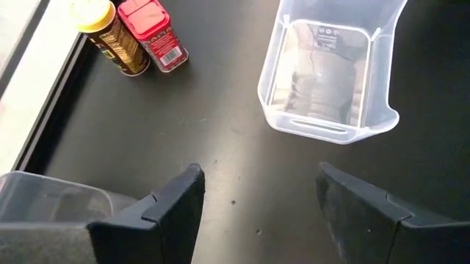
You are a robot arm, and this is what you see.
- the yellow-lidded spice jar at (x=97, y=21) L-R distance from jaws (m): 0.166 to the left
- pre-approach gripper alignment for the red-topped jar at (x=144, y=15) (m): 0.124 to the left; 0.093 up
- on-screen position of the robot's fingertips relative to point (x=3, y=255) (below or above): above
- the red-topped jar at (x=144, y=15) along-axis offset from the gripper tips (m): 0.221
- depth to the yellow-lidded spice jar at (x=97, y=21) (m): 0.260
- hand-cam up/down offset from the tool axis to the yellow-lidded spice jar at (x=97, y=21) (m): 0.084 up
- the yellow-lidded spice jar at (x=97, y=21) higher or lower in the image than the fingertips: higher
